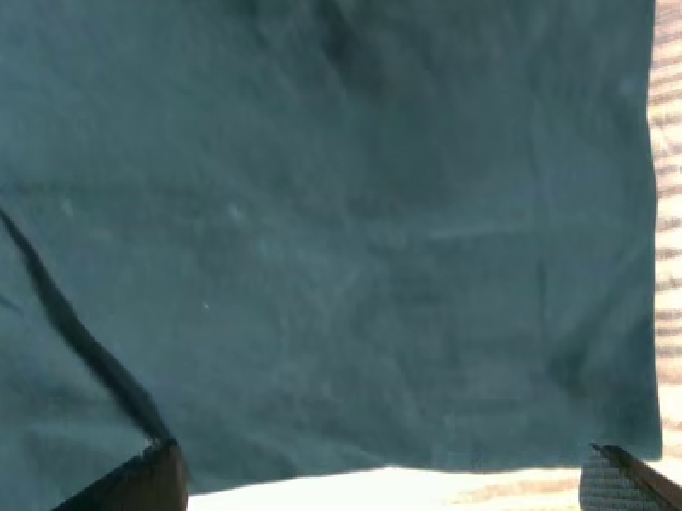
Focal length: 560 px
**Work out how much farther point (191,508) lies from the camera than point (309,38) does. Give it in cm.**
About 8.5 cm

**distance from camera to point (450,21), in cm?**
About 13.0 cm

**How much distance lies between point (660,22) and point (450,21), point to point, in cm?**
About 4.7 cm

